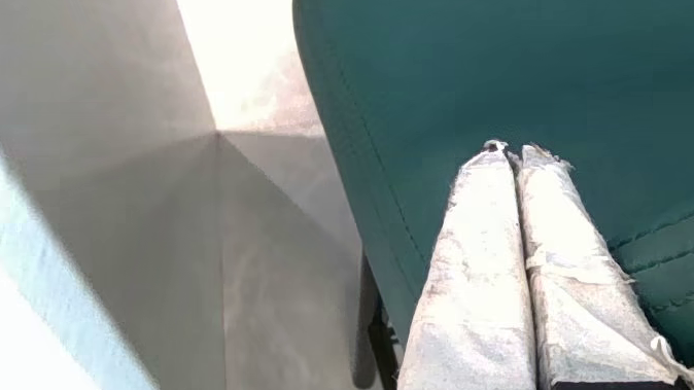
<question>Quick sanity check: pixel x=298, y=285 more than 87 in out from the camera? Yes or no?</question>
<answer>No.</answer>
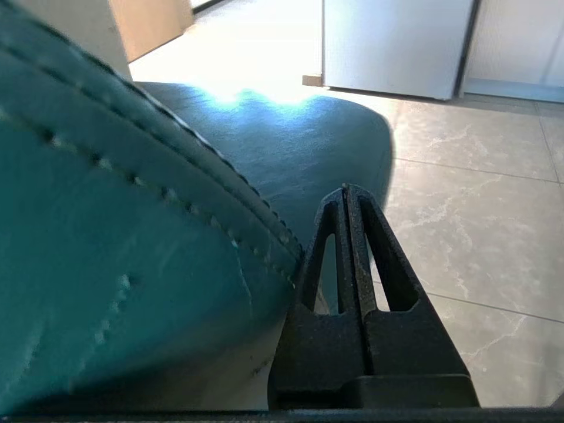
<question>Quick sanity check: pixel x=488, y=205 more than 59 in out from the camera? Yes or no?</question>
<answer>No.</answer>
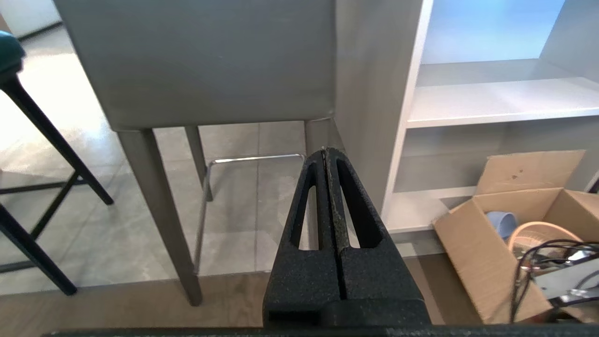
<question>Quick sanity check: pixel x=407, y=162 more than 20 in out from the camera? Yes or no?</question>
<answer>Yes.</answer>
